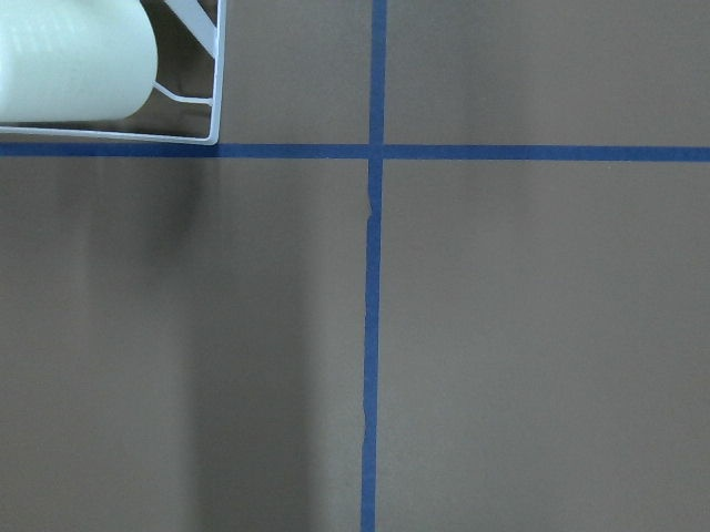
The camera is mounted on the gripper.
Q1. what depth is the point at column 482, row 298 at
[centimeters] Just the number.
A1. 35.3

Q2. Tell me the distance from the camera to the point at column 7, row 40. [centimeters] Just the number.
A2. 19.6

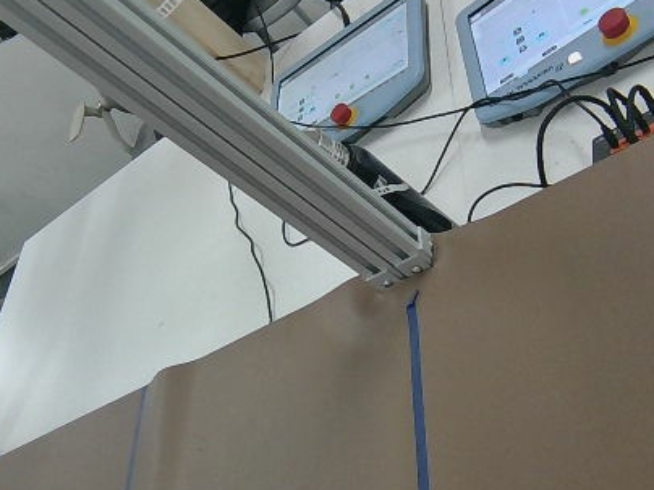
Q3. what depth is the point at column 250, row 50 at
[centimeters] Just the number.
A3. 128.4

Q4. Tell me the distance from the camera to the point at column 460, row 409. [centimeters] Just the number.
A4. 57.0

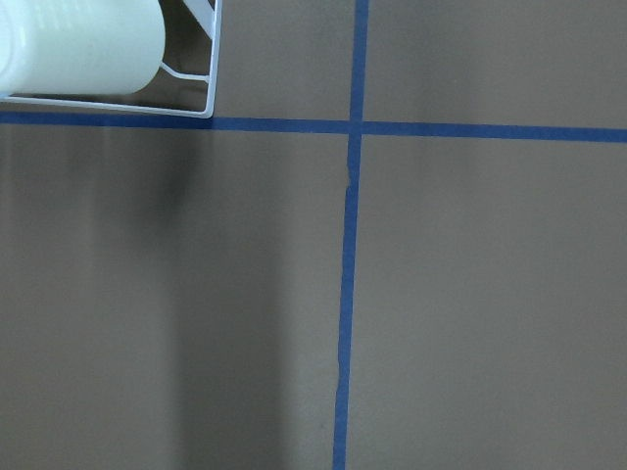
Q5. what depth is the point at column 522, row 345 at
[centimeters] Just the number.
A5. 34.6

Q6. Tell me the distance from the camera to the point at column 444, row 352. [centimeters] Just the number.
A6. 35.0

